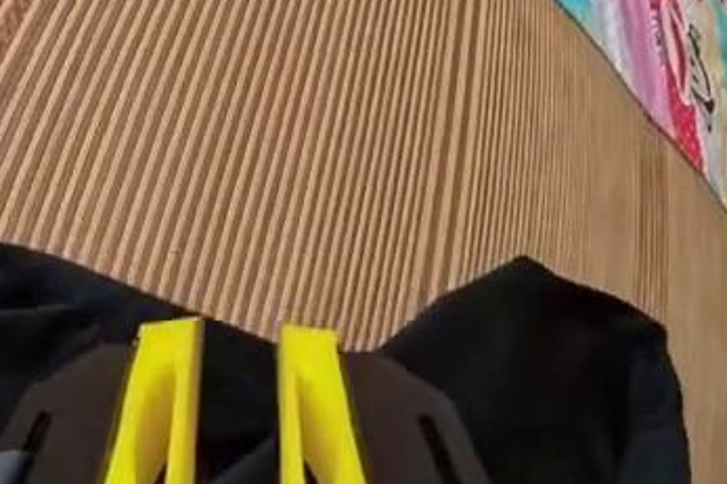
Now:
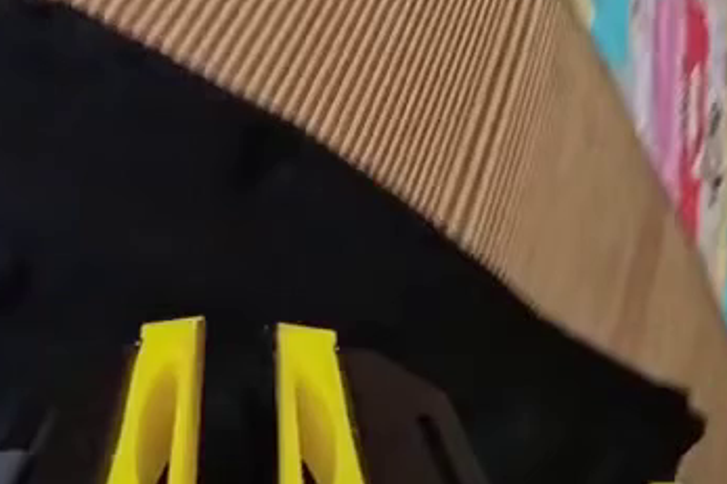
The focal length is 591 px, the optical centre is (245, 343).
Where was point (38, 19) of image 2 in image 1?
moved
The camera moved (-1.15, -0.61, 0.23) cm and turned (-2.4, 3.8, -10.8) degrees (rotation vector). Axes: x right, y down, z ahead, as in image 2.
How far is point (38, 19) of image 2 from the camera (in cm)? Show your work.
In image 1: it moved, so can't triangulate
Estimated depth: about 19.8 cm
